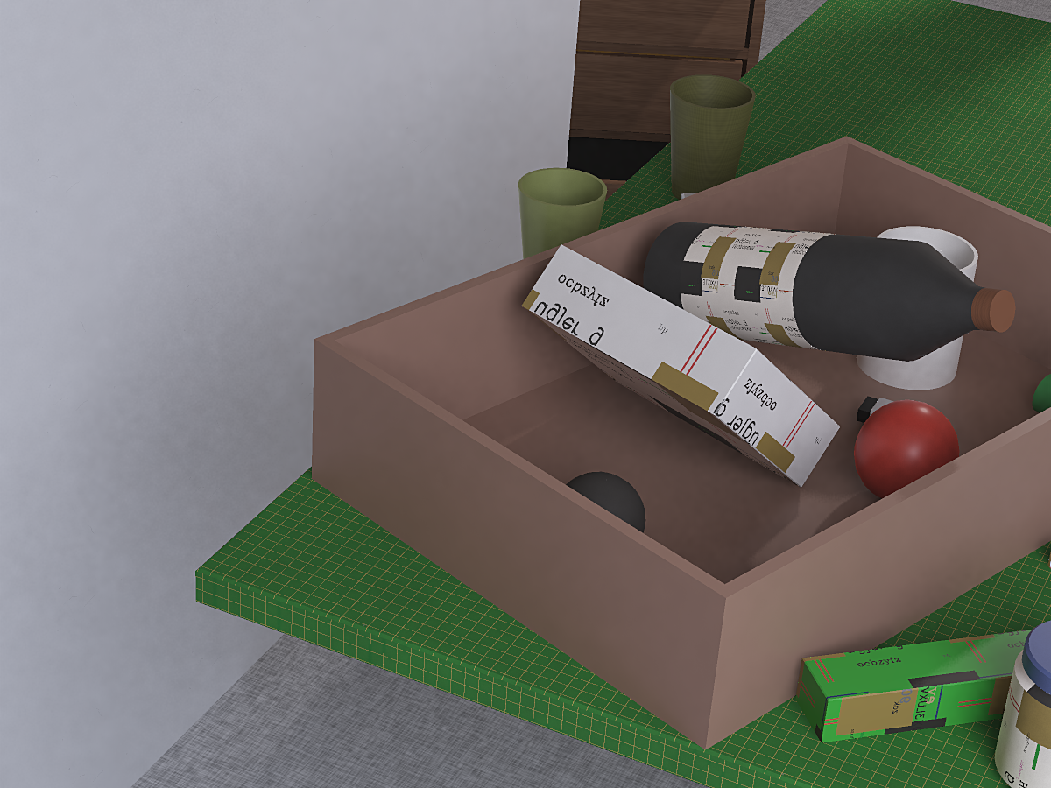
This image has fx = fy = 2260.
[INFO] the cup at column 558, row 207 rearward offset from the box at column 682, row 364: 0.28m
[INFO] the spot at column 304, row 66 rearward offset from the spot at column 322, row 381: 0.63m
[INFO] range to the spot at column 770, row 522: 1.67m
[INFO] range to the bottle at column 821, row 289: 1.65m
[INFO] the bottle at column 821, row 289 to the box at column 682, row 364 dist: 0.12m
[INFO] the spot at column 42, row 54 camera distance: 1.85m
